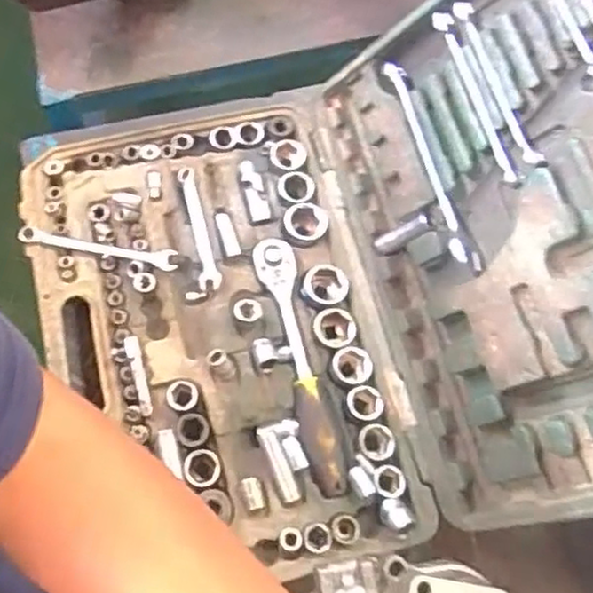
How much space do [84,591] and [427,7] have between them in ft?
1.899

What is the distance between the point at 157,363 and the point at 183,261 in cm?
10.7

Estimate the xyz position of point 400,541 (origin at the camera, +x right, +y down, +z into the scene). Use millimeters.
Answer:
(89, 214, 654)

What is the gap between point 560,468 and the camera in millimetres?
614

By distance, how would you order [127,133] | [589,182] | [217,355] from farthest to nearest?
1. [127,133]
2. [217,355]
3. [589,182]

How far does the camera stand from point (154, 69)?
0.816m

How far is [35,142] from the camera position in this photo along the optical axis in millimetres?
757

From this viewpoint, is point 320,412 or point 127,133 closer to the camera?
point 320,412

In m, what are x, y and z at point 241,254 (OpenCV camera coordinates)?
(-0.059, -0.046, 0.710)

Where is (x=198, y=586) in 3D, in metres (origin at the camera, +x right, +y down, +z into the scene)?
(-0.044, 0.123, 0.311)

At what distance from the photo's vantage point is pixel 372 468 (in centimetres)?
67.0

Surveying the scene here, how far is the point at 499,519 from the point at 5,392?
0.474 metres

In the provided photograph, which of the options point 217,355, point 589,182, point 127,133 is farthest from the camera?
point 127,133

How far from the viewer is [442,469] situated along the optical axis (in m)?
0.667

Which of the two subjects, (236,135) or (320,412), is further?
(236,135)

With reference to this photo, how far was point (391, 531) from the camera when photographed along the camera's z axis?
2.183ft

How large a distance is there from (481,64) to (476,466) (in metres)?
0.371

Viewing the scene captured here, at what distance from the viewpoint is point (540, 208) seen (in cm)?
59.6

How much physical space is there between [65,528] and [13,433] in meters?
0.048

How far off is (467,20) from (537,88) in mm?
106

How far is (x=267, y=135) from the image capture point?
2.469 feet

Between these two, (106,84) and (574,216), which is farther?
(106,84)

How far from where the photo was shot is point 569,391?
62.7cm
